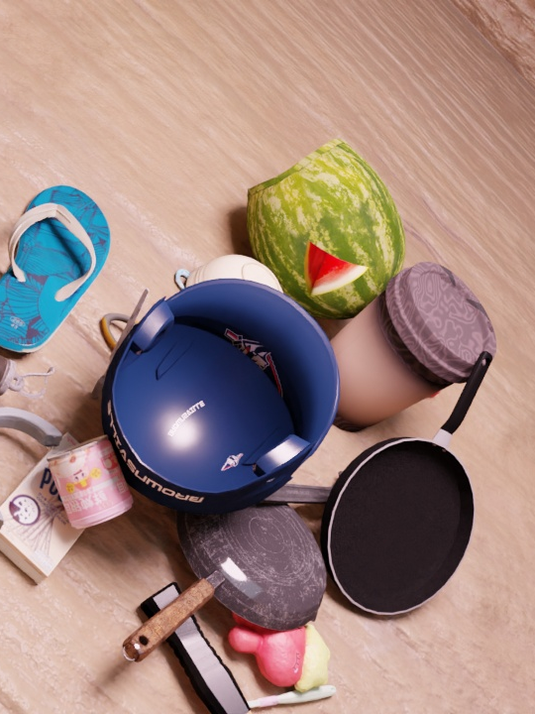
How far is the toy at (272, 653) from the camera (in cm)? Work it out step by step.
Opposite edges: (229, 644), (330, 656)
Real size ≈ 11.3 cm
Apparent size = sqrt((330 - 229)^2 + (656 - 644)^2) = 102 px
Focal length ≈ 910 px
Distance from the camera = focal length * real size / apparent size = 910 * 11.3 / 102 = 100.8 cm
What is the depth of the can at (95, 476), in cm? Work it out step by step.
Opposite edges: (78, 445), (106, 521)
Real size ≈ 8.2 cm
Apparent size = sqrt((106 - 78)^2 + (521 - 445)^2) = 81 px
Distance from the camera = focal length * real size / apparent size = 910 * 8.2 / 81 = 92.1 cm
